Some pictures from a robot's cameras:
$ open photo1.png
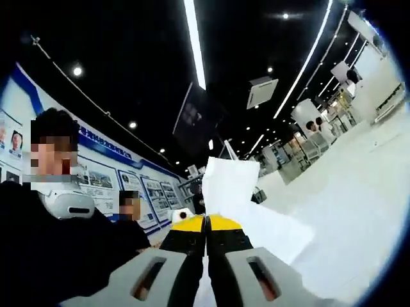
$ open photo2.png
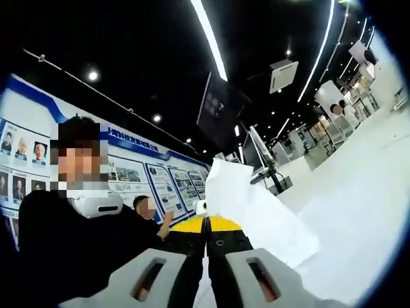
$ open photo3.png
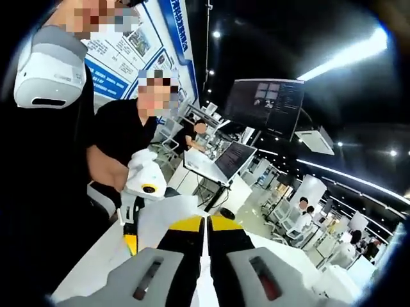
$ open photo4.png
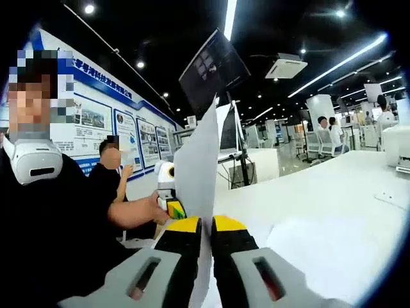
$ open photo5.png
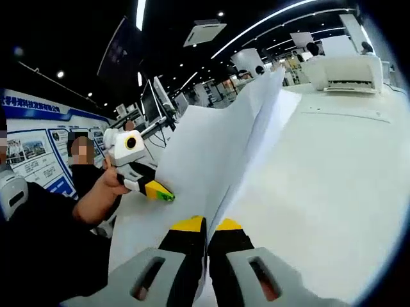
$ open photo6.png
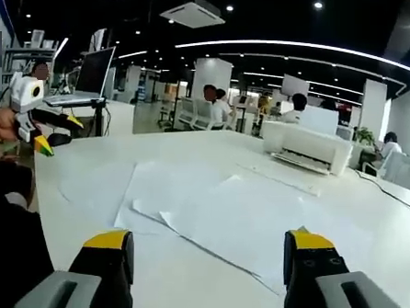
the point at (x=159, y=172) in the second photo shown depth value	2.53 m
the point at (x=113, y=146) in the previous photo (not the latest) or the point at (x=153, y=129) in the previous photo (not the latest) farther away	The point at (x=153, y=129) in the previous photo (not the latest)
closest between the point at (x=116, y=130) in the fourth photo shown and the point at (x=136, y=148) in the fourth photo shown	The point at (x=116, y=130) in the fourth photo shown
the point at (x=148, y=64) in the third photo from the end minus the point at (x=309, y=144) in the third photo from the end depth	-0.69 m
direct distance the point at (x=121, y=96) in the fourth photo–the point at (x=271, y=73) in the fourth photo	3.40 m
